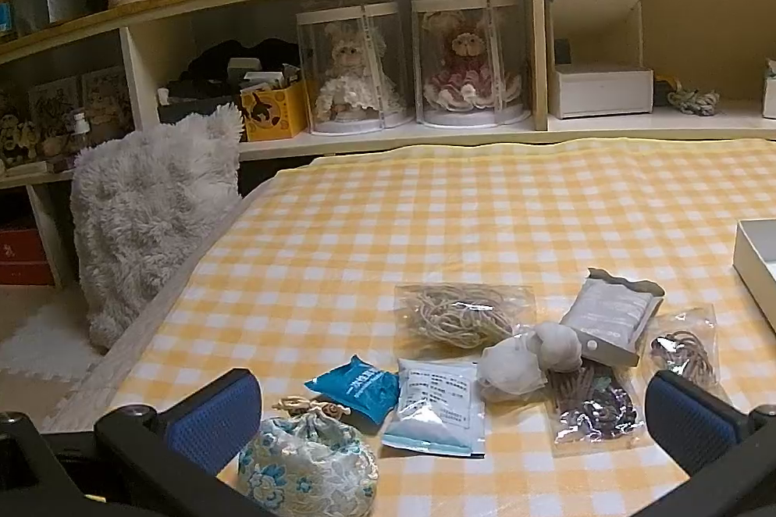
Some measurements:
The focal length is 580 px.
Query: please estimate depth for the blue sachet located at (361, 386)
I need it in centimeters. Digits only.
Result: 40.8
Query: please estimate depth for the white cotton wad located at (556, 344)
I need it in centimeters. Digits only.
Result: 41.3
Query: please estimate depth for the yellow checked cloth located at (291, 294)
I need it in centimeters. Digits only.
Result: 54.7
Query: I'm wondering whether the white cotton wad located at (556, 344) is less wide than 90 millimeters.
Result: Yes
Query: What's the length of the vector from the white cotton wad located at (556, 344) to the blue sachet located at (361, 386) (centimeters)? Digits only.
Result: 14.4
